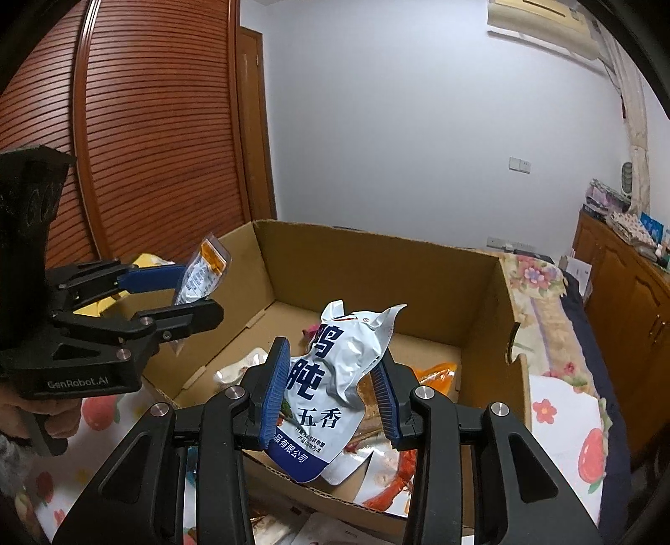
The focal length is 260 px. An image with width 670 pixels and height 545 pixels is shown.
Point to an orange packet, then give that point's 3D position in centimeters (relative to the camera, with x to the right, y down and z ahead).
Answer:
[436,375], at (10.5, 9.4, 22.2)

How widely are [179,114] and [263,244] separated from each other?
30.64 inches

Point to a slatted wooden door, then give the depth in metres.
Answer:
(138, 138), 0.567 metres

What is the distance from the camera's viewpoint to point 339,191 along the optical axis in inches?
77.60

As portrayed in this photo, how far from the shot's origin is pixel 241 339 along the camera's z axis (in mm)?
315

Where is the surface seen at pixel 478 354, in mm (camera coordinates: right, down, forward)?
(139, 69, 201)

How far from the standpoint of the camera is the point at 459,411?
6.8cm

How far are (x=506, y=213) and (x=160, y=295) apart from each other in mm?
1996

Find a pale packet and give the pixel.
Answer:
(241, 369)

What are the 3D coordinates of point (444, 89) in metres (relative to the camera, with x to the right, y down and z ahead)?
(0.778, -1.263, 1.255)

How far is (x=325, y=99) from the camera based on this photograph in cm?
161.2

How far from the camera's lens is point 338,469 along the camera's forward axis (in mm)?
153

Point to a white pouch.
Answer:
(335, 377)

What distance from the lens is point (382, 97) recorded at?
145.3 centimetres

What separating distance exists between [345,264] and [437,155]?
5.435 ft

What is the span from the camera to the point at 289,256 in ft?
1.09

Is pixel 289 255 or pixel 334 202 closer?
pixel 289 255

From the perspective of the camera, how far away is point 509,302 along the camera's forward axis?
0.16 metres

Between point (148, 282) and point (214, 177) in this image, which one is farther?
point (214, 177)

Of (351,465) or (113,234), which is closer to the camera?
(351,465)

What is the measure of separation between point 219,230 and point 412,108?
146.9 cm
